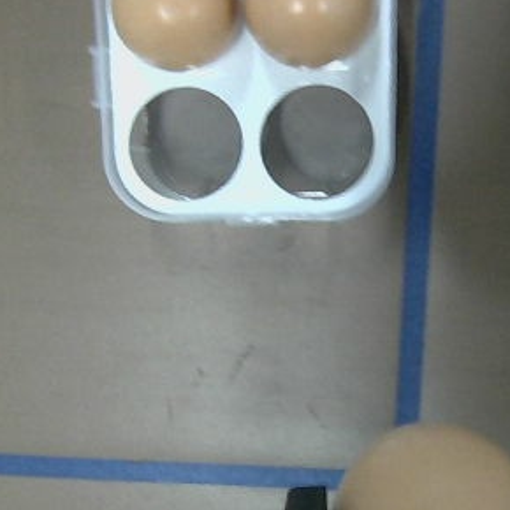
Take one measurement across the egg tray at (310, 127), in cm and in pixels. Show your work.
Actual span: about 10.3 cm
Edge pixels: (95, 68), (394, 68)
Span in pixels = 394 - 95 = 299 px
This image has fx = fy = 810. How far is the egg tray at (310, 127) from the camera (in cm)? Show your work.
Depth = focal length * actual span / span in pixels = 810 * 10.3 / 299 = 27.9 cm
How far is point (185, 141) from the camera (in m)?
0.308
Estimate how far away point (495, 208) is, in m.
0.315
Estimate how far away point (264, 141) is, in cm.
29.3
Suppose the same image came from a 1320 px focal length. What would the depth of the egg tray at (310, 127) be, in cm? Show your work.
Depth = focal length * actual span / span in pixels = 1320 * 10.3 / 299 = 45.5 cm
